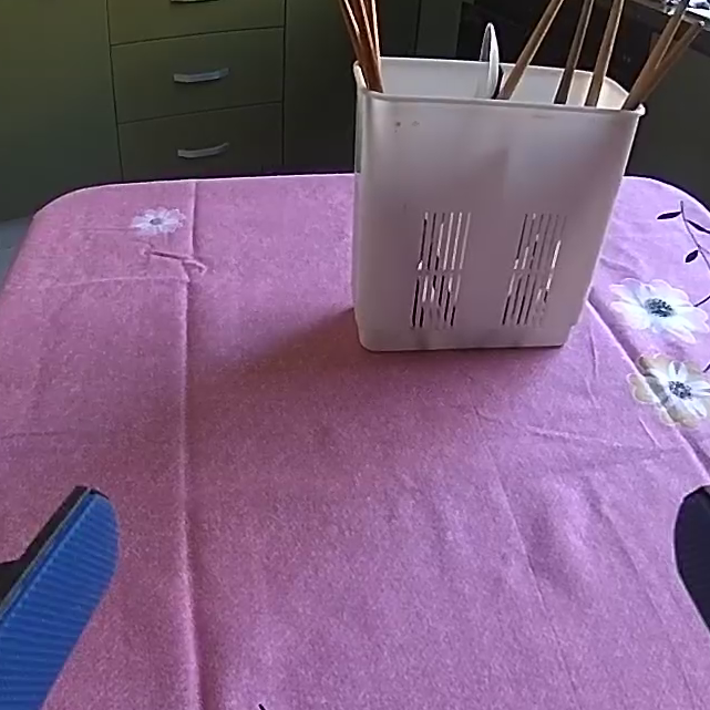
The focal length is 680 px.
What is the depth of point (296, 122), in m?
1.901
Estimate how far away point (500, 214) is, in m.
0.346
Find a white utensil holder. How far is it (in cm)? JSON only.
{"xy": [484, 203], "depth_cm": 34.0}
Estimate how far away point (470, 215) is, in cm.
34.4
